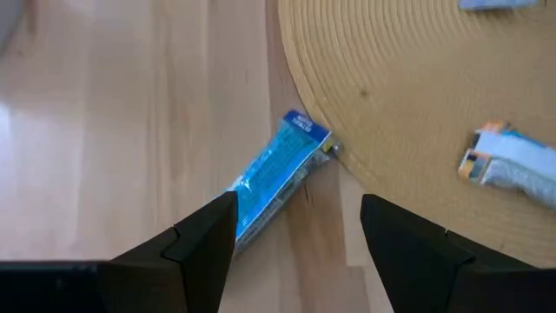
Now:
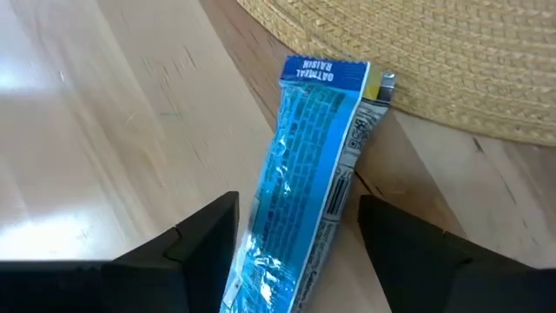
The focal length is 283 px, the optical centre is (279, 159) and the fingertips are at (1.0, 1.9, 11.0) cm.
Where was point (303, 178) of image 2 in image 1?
[273, 173]
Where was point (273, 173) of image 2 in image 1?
[257, 165]
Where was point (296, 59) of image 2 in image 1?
[295, 112]
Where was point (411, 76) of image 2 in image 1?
[352, 149]
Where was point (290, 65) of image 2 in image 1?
[291, 114]
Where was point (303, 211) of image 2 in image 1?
[266, 190]
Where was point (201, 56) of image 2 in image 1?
[253, 79]
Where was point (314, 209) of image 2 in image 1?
[272, 191]
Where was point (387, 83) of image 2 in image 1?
[335, 146]
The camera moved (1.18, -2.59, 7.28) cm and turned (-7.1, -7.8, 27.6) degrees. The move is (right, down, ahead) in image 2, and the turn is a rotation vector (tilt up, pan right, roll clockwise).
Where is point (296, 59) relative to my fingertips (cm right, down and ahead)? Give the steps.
In image 1: (295, 112)
Lens distortion: small
With the camera's turn undone = (295, 112) rotated by (7.1, 7.8, -27.6) degrees = (300, 64)
Shift in y = 64 − 59 = 5 px, too small to triangulate
Depth by eye ≈ 10.1 cm
Right of the camera = (x − centre x) × depth / focal length = (296 − 279) × 10.1 / 283 = 0.6 cm
Down from the camera = (y − centre y) × depth / focal length = (59 − 159) × 10.1 / 283 = -3.6 cm
From the fingertips = (right, down, depth) − fingertips = (0.6, -3.6, 10.1) − (1.0, 1.9, 11.0) = (-0.4, -5.5, -0.9) cm
Between the fingers? no
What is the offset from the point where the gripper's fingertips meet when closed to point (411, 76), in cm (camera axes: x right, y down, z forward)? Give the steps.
In image 1: (352, 149)
Lens distortion: small
With the camera's turn undone = (352, 149) rotated by (7.1, 7.8, -27.6) degrees = (373, 69)
Shift in x = 373 − 411 = -38 px
Pixels from centre = 373 − 279 = 94 px
Depth = (focal length × move right − pixels from centre × move ahead) / shift = (283 × 1.18 − 94 × 7.28) / (-38) = (333.94 − 684.32) / (-38) = -350.38 / (-38) = 9.2 cm
Right of the camera = (x − centre x) × depth / focal length = (411 − 279) × 9.2 / 283 = 4.3 cm
Down from the camera = (y − centre y) × depth / focal length = (76 − 159) × 9.2 / 283 = -2.7 cm
From the fingertips = (right, down, depth) − fingertips = (4.3, -2.7, 9.2) − (1.0, 1.9, 11.0) = (3.3, -4.6, -1.8) cm
Between the fingers? no
